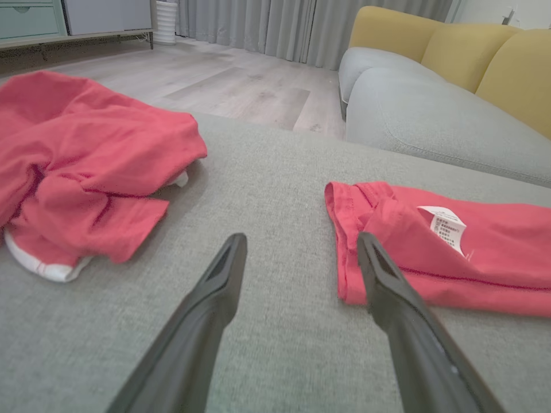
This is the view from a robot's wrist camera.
So how much further back is pixel 480,191 than pixel 72,268, then (cm)? Round it. Use a full sentence.
With pixel 72,268 set to zero depth, pixel 480,191 sits at 14 centimeters.
So how much further back is pixel 479,89 than pixel 227,308, then (cm)? Round it. Use a full sentence.
With pixel 227,308 set to zero depth, pixel 479,89 sits at 127 centimeters.
So how much further back is pixel 261,36 than pixel 259,294, then (cm)? Round it. Use a full sentence.
With pixel 259,294 set to zero depth, pixel 261,36 sits at 320 centimeters.
